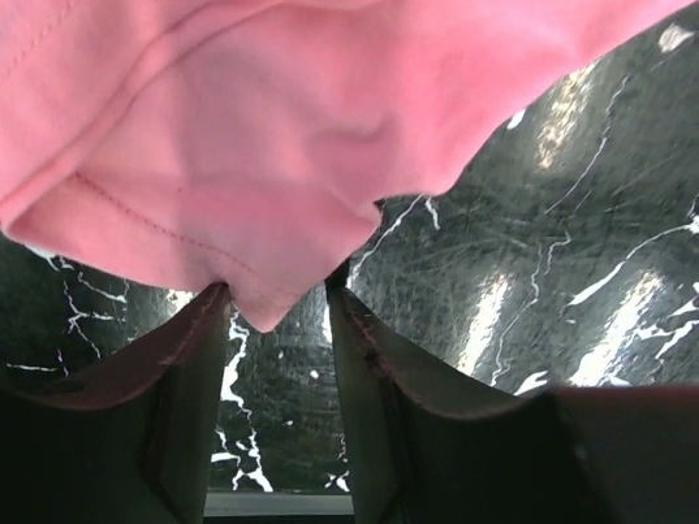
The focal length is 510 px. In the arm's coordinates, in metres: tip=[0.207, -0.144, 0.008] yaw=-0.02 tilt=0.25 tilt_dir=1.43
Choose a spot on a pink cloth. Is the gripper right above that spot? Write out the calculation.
Pink cloth: at (197, 95)
Going straight down, the gripper lands at: (277, 301)
Error right in the picture ≈ -0.018 m
Error up in the picture ≈ 0.064 m
Picture right, in the arm's axes = (cos(yaw), sin(yaw)) = (cos(-0.02), sin(-0.02)) = (1.000, -0.020)
Picture up, in the arm's axes = (-sin(yaw), cos(yaw)) = (0.020, 1.000)
Move = error right × picture right + error up × picture up = -0.018 × (1.000, -0.020) + 0.064 × (0.020, 1.000) = (-0.017, 0.064) m
Goal = tip + move = (0.207, -0.144) + (-0.017, 0.064) = (0.190, -0.080) m
Distance to move = √((-0.017)² + 0.064²) = 0.066 m
Lined up (within 0.02 m)? 0.066 ≥ 0.02, so no
